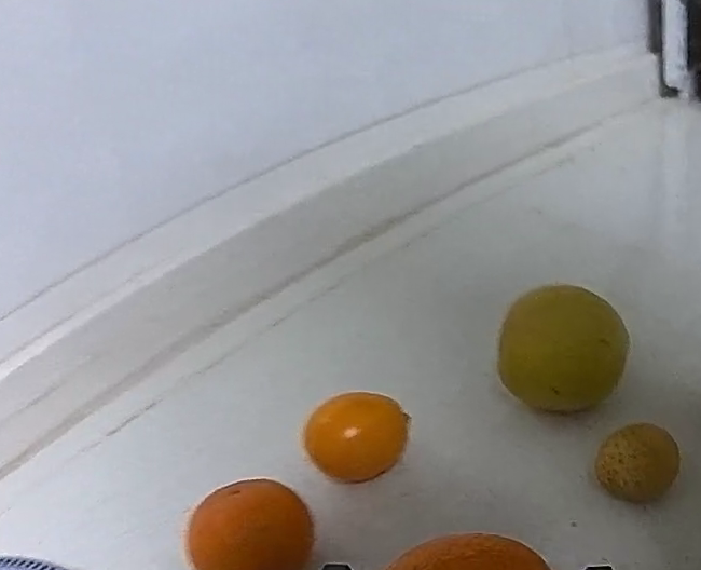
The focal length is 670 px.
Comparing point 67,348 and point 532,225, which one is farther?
point 532,225

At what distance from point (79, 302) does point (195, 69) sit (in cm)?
12.7

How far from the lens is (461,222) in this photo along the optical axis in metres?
0.399

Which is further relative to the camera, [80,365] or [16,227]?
[80,365]

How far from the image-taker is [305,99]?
1.198ft

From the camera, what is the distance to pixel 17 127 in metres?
0.269

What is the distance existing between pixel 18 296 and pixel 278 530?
0.606 feet

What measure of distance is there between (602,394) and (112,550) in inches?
7.75

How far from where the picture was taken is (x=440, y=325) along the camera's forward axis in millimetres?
311

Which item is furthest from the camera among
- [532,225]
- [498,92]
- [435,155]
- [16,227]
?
[498,92]

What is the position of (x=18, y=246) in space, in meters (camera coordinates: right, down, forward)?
(-0.157, -0.024, 0.285)

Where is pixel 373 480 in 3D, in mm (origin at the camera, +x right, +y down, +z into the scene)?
(8, 71, 235)

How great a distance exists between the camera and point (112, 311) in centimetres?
31.4

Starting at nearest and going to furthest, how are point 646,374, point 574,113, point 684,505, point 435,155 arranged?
point 684,505, point 646,374, point 435,155, point 574,113

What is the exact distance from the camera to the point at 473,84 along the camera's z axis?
443 mm

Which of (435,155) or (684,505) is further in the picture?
(435,155)

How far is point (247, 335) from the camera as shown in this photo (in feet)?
1.109

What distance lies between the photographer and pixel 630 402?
0.788ft

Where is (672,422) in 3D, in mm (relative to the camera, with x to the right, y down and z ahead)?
(122, 50, 226)

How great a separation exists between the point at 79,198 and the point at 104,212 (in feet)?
0.052

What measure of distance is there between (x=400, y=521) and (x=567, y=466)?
2.49 inches

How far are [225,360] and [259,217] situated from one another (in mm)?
81

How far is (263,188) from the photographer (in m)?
0.363
